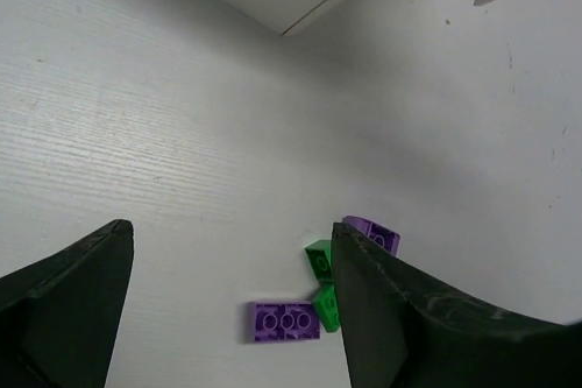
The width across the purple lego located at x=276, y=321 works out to 3 cm.
